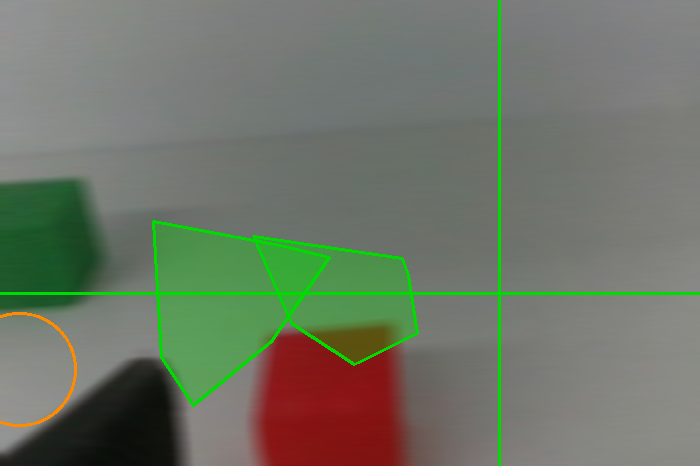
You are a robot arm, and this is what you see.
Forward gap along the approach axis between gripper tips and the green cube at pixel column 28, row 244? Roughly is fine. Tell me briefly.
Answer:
Still 31 cm.
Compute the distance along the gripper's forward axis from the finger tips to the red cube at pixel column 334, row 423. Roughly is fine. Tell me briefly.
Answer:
Estimated 16 cm.
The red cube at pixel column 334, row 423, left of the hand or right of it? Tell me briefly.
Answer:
I'm going with left.
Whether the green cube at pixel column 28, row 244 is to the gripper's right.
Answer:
no
